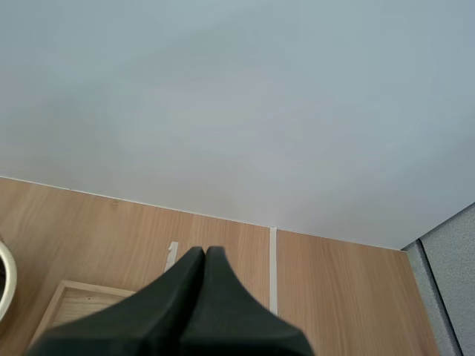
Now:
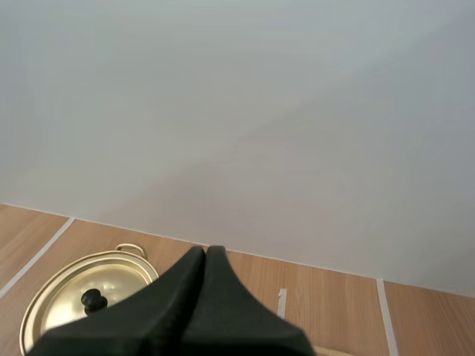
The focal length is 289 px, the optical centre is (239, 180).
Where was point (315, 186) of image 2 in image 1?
[206, 139]
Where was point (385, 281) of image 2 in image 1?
[278, 230]
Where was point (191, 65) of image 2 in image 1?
out of view
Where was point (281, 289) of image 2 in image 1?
[172, 242]
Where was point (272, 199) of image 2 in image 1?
[159, 150]
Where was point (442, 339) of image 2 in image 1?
[316, 281]
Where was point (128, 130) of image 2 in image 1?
out of view
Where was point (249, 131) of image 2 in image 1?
[119, 67]
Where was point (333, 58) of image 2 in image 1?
out of view
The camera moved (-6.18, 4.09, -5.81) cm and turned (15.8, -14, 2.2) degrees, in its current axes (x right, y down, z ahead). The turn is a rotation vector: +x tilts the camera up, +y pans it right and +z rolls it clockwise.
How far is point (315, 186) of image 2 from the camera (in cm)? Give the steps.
Match in image 1: (206, 139)
Lens distortion: small
With the camera's turn undone = (206, 139) rotated by (-15.8, 14, -2.2) degrees = (277, 220)
Parallax in x = 277 - 315 = -38 px
Pixels from centre = 277 - 239 = 38 px
Depth = (focal length * move right - pixels from centre * move ahead) / parallax = (289 * (-6.18) - 38 * (-5.81)) / (-38) = (-1786.02 - (-220.78)) / (-38) = -1565.24 / (-38) = 41.2 cm
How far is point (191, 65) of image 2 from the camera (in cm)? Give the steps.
Match in image 1: out of view, so can't triangulate
Depth by eye: about 35.2 cm
